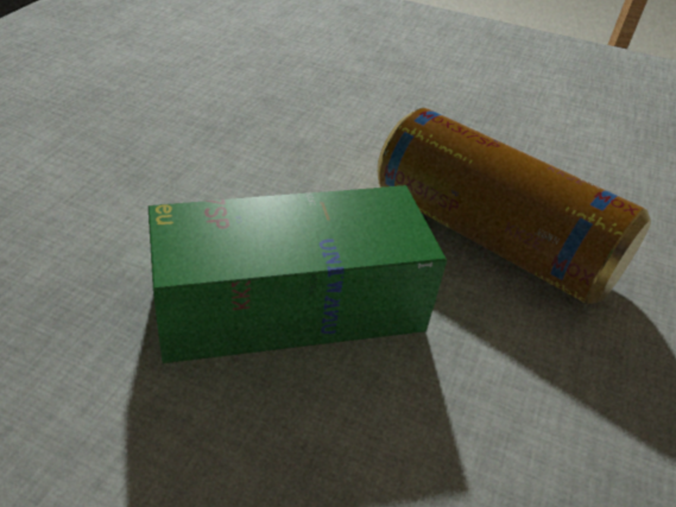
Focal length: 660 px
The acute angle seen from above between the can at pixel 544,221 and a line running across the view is 40 deg.
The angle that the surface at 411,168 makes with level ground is 69 deg.
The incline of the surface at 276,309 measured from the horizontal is 90 deg.
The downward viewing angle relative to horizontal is 42 deg.
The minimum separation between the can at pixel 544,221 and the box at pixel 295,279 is 26 mm.
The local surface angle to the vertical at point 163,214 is 90 deg.
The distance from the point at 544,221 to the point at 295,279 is 129 mm.
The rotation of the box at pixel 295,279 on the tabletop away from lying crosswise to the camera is 14 deg.
